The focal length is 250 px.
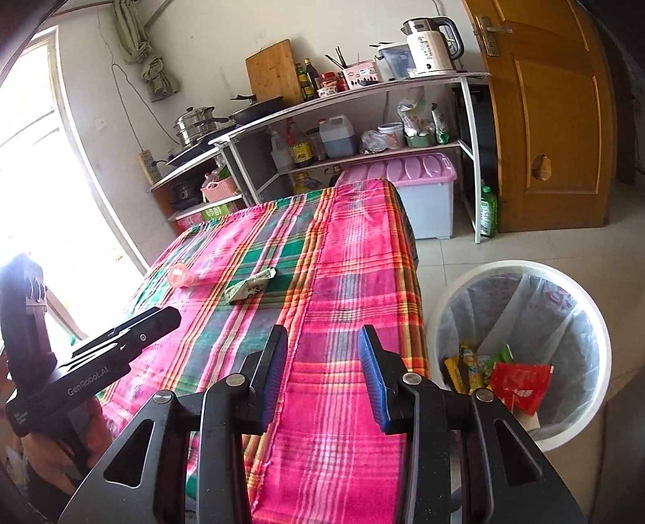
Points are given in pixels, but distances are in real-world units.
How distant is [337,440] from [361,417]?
25 mm

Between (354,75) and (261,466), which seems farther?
(354,75)

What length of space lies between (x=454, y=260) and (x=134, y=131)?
1.88 metres

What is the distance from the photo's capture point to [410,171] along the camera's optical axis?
0.96m

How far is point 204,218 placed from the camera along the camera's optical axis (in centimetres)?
136.7

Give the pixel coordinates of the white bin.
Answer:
[593,319]

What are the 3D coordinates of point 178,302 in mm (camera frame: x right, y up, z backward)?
(-239, -52, -366)

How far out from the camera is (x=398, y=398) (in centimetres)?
7.1

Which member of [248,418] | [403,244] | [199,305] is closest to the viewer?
[248,418]

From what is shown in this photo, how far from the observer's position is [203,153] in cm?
99.4

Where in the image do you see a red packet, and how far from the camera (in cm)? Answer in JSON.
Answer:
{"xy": [520, 383], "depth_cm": 21.6}

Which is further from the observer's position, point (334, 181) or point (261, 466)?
point (334, 181)

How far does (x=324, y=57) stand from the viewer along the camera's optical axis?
927mm

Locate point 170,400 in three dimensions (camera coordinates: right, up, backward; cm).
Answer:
(-4.9, -4.2, -6.1)

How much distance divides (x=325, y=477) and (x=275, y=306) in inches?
7.68

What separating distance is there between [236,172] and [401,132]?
805mm

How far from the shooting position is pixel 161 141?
124.8 centimetres

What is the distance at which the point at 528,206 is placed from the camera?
79.5 cm

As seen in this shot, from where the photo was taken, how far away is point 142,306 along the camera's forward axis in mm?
401
